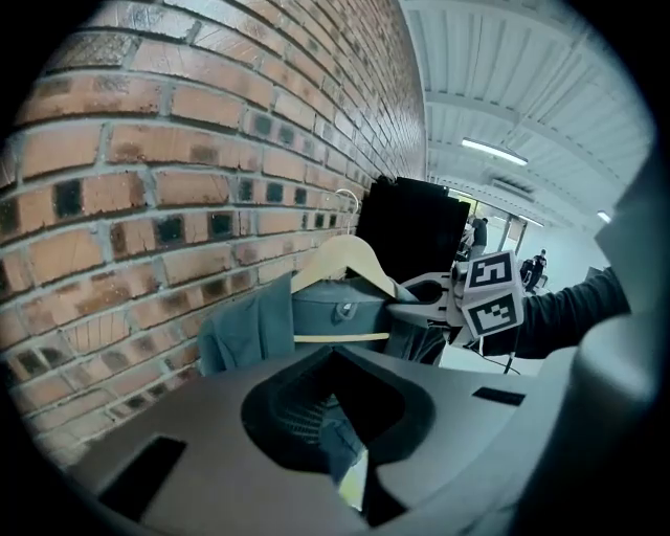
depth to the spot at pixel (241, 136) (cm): 18.8
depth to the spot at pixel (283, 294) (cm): 18.2
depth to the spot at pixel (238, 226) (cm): 25.2
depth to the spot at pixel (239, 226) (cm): 25.4
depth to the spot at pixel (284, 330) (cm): 17.2
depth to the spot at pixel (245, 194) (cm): 24.1
